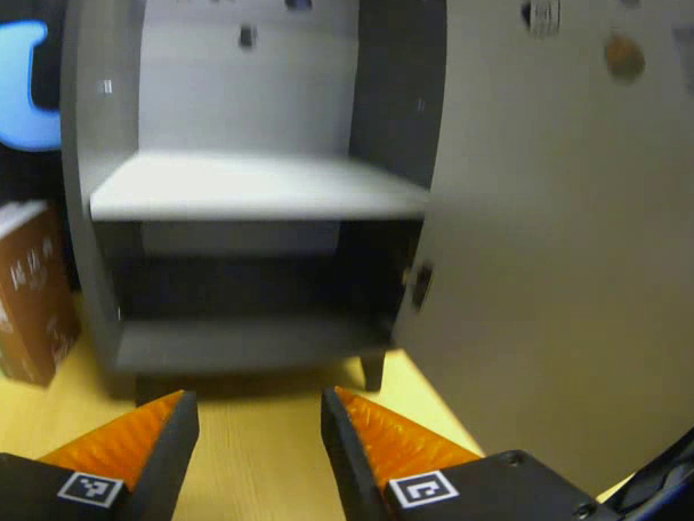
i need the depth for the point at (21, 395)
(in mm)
350 millimeters
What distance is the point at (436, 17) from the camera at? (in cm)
32 centimeters
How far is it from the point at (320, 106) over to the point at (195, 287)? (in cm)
40 centimeters
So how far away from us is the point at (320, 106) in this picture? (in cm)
58 centimeters
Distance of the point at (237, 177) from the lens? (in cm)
39 centimeters
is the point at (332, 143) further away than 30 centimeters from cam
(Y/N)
Y
